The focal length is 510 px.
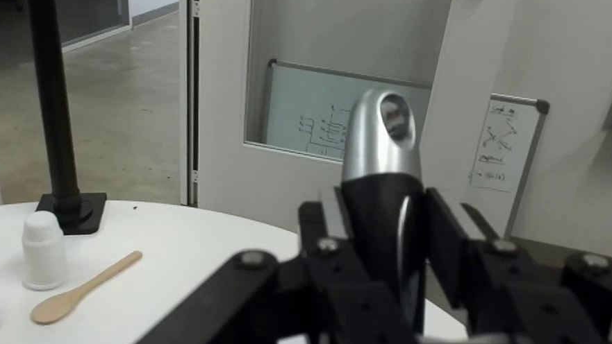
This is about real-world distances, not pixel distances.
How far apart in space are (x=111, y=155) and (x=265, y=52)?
104.3cm

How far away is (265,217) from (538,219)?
1.002 meters

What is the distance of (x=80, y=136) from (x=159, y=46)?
1786mm

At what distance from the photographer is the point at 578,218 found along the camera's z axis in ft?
6.149

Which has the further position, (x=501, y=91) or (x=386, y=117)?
(x=501, y=91)

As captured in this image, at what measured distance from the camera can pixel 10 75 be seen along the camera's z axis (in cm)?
317.2

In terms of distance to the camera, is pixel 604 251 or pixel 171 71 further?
pixel 171 71

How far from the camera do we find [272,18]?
1665mm

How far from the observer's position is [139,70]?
347.7cm

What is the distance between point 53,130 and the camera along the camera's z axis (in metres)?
0.544

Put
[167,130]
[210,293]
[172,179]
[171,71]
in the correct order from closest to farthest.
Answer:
[210,293], [172,179], [167,130], [171,71]

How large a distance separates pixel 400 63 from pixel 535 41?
41.4cm

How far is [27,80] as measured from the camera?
10.254 feet

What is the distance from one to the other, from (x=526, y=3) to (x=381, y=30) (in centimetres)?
43.3

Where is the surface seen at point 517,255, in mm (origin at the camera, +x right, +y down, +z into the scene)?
(52, 21, 128)

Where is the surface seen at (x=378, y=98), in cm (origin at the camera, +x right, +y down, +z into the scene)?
(2.4, -2.4, 16.9)

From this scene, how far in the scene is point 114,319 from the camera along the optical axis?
488 mm

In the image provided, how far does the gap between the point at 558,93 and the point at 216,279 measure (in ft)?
5.860

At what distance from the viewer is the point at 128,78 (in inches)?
131.62

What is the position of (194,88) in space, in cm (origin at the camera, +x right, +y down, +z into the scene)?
(-37.3, -28.1, 169.2)

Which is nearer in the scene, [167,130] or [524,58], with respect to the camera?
[524,58]

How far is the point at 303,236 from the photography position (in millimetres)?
141

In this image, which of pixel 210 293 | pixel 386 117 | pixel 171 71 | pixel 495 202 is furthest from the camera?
pixel 171 71
